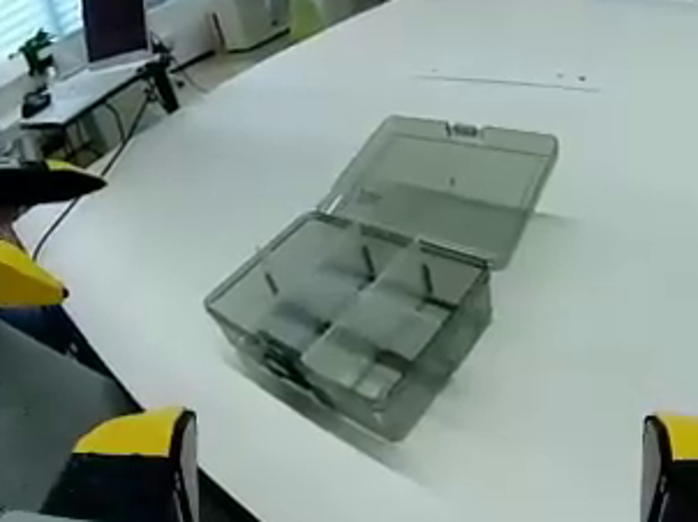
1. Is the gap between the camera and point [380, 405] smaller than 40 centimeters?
Yes.
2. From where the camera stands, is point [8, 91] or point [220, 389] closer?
point [220, 389]
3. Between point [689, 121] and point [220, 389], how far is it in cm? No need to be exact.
53
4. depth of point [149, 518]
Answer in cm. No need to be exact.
7
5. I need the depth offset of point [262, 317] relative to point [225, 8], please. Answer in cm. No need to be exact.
-375
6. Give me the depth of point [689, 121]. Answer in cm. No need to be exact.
42
